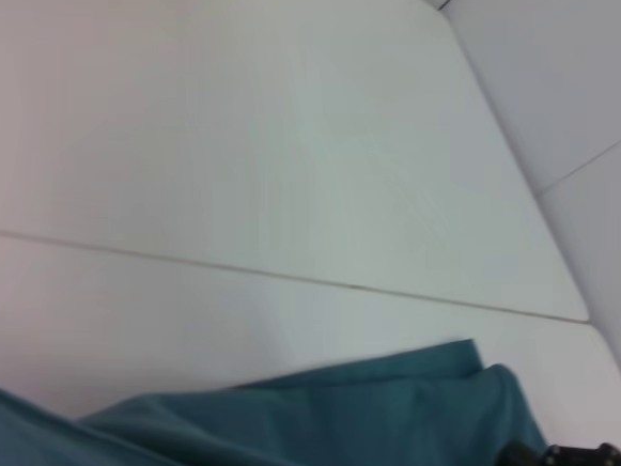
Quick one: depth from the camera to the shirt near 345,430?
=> 452mm
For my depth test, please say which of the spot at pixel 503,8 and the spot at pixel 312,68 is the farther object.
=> the spot at pixel 503,8
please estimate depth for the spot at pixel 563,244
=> 940mm
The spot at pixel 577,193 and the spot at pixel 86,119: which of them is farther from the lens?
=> the spot at pixel 577,193
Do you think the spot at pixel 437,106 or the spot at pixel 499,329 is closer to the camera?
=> the spot at pixel 499,329
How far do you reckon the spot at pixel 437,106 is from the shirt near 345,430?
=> 574mm
